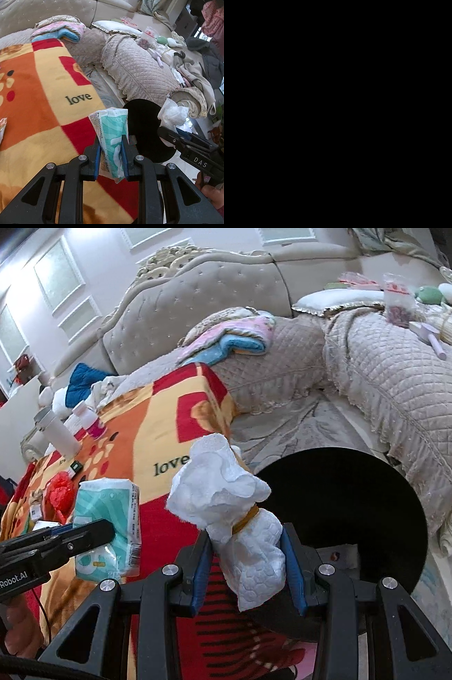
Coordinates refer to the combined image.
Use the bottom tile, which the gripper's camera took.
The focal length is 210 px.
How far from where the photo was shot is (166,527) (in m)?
0.208

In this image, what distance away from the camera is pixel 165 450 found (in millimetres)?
303

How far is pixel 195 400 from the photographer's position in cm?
39.2

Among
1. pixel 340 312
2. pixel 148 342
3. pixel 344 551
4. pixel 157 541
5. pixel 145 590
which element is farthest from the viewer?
pixel 148 342

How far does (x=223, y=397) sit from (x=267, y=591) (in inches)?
22.18

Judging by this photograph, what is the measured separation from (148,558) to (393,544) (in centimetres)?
27.0

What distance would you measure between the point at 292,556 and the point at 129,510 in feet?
0.398

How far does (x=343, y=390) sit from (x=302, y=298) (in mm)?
880

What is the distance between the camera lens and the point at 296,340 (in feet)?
2.999

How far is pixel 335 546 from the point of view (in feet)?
1.001

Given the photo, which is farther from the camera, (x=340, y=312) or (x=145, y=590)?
(x=340, y=312)

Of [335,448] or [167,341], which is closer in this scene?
[335,448]

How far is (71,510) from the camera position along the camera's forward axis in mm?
318

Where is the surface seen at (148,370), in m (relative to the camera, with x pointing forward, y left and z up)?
(1.229, 0.498, 0.533)

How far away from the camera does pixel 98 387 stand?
51.37 inches

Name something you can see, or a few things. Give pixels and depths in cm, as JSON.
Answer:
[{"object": "crumpled white tissue", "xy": [237, 506], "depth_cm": 9.2}]

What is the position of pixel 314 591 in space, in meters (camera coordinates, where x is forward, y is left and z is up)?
(0.062, -0.032, -0.050)

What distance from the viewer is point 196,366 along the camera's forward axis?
21.63 inches
